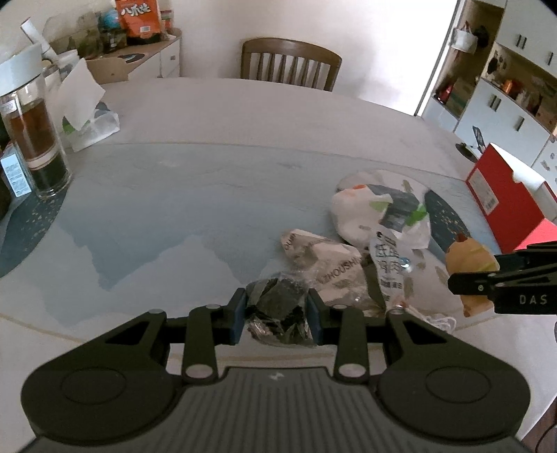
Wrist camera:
The point at column 263, row 140 appears at a camera distance of 384mm.
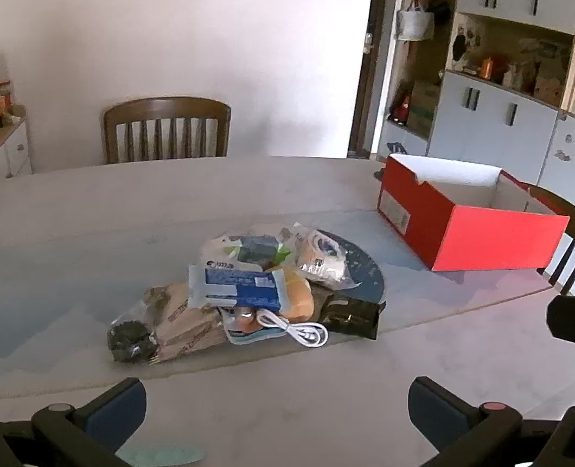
The point at column 472, row 200 appears at a camera distance of 775mm.
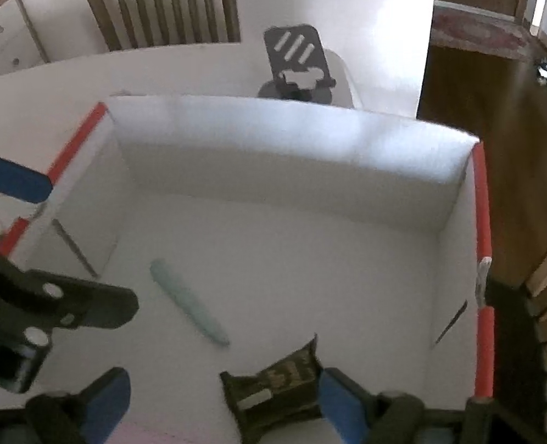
The point at column 369, row 226 appears at a camera distance of 333mm.
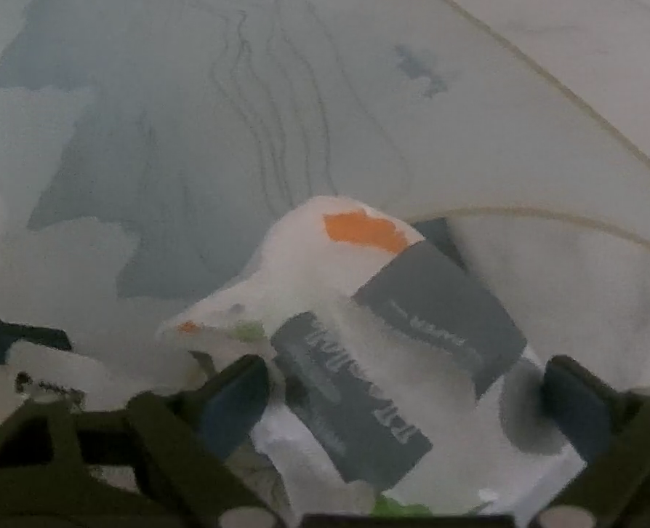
The point at column 176, row 62 appears at a camera distance of 256mm.
